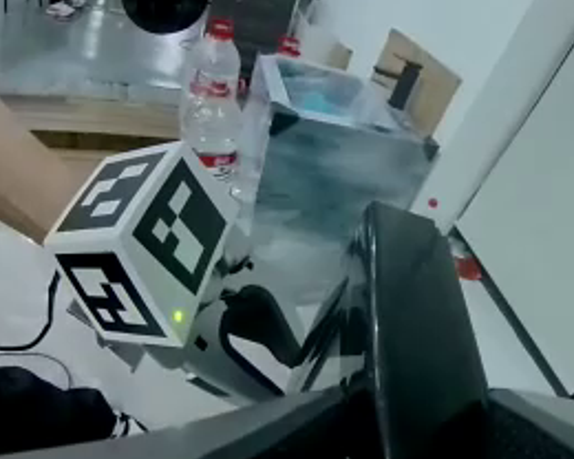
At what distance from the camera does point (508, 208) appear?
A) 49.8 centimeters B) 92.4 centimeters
B)
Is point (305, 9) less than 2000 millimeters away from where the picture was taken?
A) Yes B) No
B)
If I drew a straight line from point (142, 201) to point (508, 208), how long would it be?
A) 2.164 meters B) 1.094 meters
B)
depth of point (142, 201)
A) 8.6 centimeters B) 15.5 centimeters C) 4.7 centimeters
B)
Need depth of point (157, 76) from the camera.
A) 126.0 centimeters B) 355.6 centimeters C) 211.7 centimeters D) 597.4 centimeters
C)
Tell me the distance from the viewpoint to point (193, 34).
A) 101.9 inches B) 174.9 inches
A)
